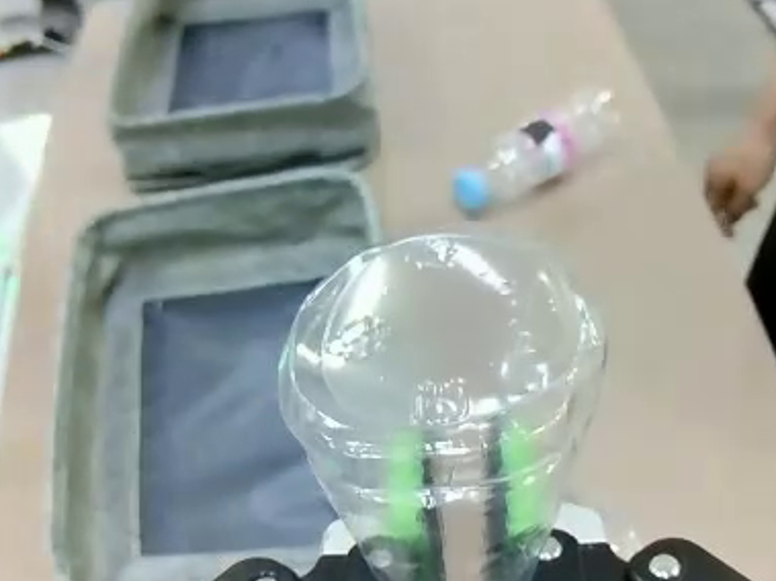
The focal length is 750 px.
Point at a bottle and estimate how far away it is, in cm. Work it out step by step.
Pixel: (535, 154)
Edge pixels: (521, 127), (551, 181)
Size in the image = sqrt((551 - 521)**2 + (181 - 127)**2) = 62 px
Physical size ~ 5.1 cm
Distance = focal length * physical size / size in the image = 750 * 5.1 / 62 = 61.7 cm
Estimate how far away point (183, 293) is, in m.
0.558
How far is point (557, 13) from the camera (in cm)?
78.3
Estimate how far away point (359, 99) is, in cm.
58.7
